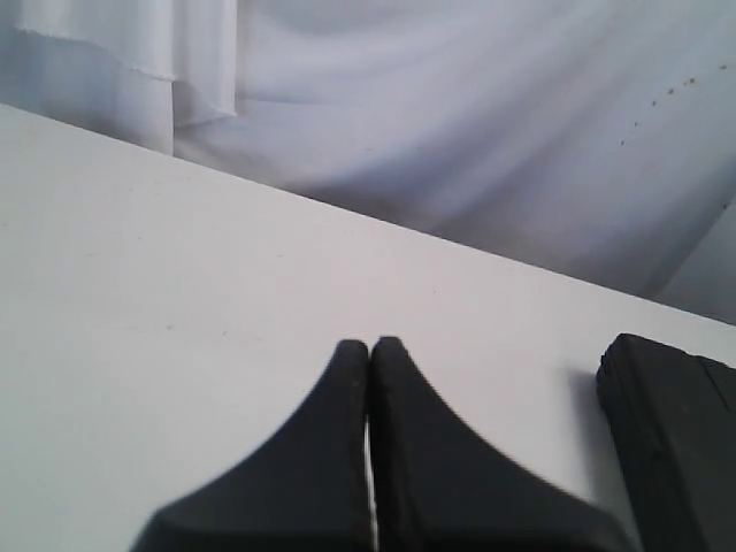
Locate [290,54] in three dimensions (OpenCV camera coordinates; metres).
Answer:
(-0.101, -0.263, 0.764)

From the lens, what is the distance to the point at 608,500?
0.41 metres

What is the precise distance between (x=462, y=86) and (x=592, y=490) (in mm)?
527

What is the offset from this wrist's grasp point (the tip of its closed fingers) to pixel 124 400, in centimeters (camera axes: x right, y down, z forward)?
(-16.3, 6.8, 26.1)

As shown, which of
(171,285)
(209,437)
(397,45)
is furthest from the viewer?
(397,45)

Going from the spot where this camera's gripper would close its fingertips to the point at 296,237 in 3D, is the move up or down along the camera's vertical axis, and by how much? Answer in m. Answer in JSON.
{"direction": "up", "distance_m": 0.046}

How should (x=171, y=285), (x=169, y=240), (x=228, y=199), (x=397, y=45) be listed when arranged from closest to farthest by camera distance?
(x=171, y=285) < (x=169, y=240) < (x=228, y=199) < (x=397, y=45)

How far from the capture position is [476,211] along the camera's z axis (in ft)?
2.81

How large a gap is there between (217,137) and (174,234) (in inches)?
12.51

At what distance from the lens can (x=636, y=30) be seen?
0.71 meters

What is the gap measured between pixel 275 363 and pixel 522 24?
1.753ft

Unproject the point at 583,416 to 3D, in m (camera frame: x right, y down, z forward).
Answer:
(0.185, 0.142, 0.485)

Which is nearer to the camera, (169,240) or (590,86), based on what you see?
(169,240)

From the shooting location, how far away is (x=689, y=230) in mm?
853

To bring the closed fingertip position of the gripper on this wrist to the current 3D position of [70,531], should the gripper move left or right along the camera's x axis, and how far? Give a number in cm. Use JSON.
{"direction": "left", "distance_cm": 15.8}

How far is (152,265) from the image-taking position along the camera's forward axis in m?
0.51

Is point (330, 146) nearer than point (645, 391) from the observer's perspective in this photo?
No

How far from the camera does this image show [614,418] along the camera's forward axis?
0.47 meters

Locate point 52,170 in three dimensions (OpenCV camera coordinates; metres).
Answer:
(-0.331, -0.084, 0.603)

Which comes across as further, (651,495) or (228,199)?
(228,199)

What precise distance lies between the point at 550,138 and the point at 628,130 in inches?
4.04

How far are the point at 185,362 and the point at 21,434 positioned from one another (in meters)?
0.11

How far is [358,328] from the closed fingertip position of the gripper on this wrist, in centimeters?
39.2

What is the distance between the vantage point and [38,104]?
2.630 ft

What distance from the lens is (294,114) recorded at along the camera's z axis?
2.646ft

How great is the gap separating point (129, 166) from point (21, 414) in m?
0.36

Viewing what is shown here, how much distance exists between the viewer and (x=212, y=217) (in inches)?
23.76
